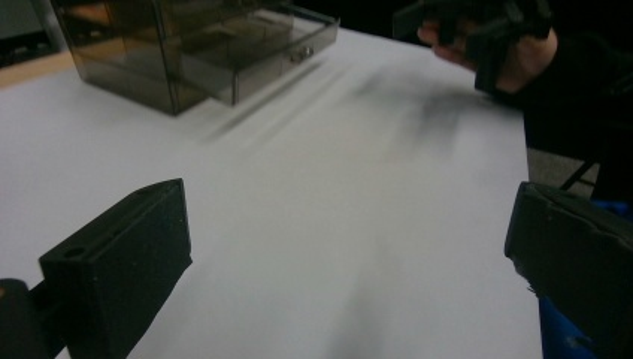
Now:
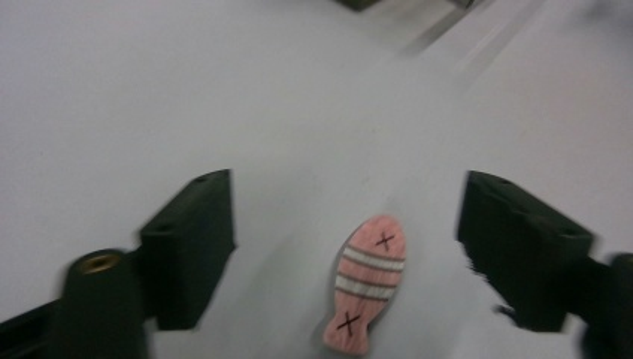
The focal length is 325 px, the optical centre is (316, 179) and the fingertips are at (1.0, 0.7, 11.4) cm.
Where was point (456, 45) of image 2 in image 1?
[249, 128]
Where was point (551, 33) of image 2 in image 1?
[327, 109]
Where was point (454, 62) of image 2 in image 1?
[244, 140]
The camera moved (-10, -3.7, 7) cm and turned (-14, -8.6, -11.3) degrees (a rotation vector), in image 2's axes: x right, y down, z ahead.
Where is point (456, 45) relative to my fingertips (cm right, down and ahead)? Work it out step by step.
Match in image 1: (249, 128)
Lens distortion: small
With the camera's turn undone = (249, 128) rotated by (14, 8.6, 11.3) degrees = (315, 35)
Disparity in x = 315 - 456 = -141 px
Pixels from centre = 315 - 316 = -1 px
Depth = (focal length × move right - pixels from centre × move ahead) / disparity = (325 × (-10) - (-1) × 7) / (-141) = (-3250 - (-7)) / (-141) = -3243 / (-141) = 23.0 cm
Right of the camera = (x - centre x) × depth / focal length = (456 - 316) × 23.0 / 325 = 9.9 cm
Down from the camera = (y - centre y) × depth / focal length = (45 - 179) × 23.0 / 325 = -9.5 cm
From the fingertips = (right, down, depth) - fingertips = (9.9, -9.5, 23.0) - (1.0, 0.7, 11.4) = (8.9, -10.2, 11.6) cm
Between the fingers? no
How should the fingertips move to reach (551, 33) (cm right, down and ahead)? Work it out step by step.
Match in image 1: (327, 109)
Lens distortion: small
With the camera's turn undone = (327, 109) rotated by (14, 8.6, 11.3) degrees = (403, 26)
Disparity in x = 403 - 551 = -148 px
Pixels from centre = 403 - 316 = 87 px
Depth = (focal length × move right - pixels from centre × move ahead) / disparity = (325 × (-10) - 87 × 7) / (-148) = (-3250 - 609) / (-148) = -3859 / (-148) = 26.1 cm
Right of the camera ≈ 19.1 cm
Down from the camera ≈ -11.9 cm
From the fingertips = (right, down, depth) - fingertips = (19.1, -11.9, 26.1) - (1.0, 0.7, 11.4) = (18.1, -12.6, 14.7) cm
Between the fingers? no
